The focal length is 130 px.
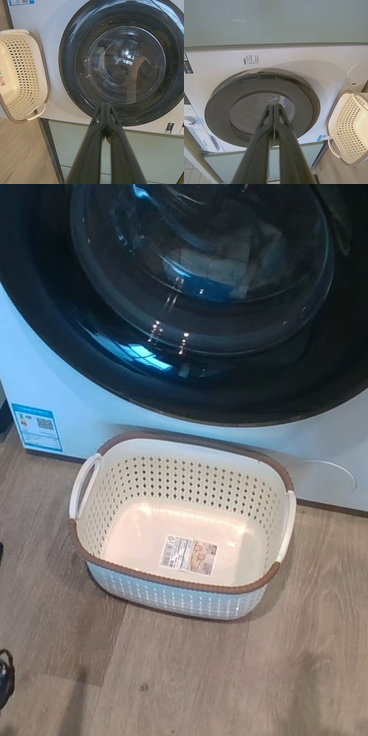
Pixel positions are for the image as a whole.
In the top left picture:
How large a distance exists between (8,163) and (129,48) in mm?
698

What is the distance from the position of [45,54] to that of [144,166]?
74.0 centimetres

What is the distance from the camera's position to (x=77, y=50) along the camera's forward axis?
44.5cm

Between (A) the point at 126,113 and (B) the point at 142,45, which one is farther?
(A) the point at 126,113

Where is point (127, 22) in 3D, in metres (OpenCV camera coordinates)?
(0.114, -0.225, 0.386)

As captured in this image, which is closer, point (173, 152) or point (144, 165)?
point (173, 152)

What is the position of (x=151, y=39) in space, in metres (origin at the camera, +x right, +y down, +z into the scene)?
(0.198, -0.176, 0.391)

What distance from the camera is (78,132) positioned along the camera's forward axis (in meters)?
0.665

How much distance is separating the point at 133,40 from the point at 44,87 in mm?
413

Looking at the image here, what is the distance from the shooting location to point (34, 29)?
48.7 cm

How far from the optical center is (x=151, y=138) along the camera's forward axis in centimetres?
54.8

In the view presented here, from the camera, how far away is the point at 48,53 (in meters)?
0.514

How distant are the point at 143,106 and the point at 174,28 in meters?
0.279

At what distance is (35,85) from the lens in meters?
0.569

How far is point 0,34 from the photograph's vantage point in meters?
0.344

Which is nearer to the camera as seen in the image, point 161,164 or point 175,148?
point 175,148

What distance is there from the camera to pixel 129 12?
1.173ft
